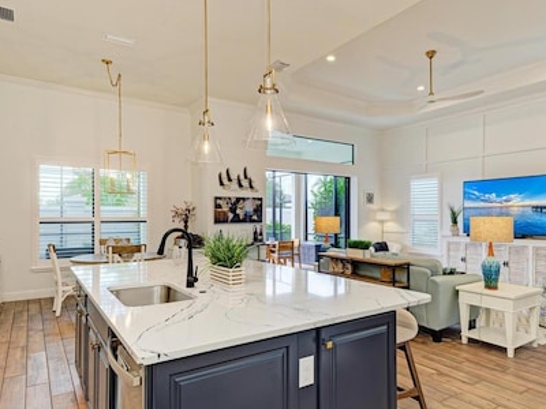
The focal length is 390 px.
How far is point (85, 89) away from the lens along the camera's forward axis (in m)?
6.79

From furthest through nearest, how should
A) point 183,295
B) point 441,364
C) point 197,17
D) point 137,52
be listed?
point 137,52, point 197,17, point 441,364, point 183,295

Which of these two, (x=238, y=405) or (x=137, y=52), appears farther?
(x=137, y=52)

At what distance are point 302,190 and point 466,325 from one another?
283 inches

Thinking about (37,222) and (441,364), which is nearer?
(441,364)

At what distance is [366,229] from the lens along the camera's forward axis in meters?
9.35

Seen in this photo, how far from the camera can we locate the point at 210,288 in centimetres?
247

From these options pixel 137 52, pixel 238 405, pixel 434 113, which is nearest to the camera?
pixel 238 405

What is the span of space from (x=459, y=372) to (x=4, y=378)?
3.93 meters

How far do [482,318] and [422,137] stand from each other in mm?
5305

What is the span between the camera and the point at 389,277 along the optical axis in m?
4.41

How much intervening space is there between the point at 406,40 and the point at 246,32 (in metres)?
2.16

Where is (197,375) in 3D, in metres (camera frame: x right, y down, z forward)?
(-0.28, 0.65, 1.50)

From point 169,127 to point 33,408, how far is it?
5482 mm

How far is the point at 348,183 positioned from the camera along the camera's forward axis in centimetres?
942

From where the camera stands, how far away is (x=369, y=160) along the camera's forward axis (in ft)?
31.2

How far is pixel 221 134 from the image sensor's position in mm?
7287

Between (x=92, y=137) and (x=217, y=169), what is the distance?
214cm

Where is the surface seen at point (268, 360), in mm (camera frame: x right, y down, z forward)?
(-14, 667, 1659)

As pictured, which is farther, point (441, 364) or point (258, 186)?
point (258, 186)

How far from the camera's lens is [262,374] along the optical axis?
165cm

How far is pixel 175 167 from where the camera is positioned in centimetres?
764

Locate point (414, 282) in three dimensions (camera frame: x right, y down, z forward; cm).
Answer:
(162, 89, 429)
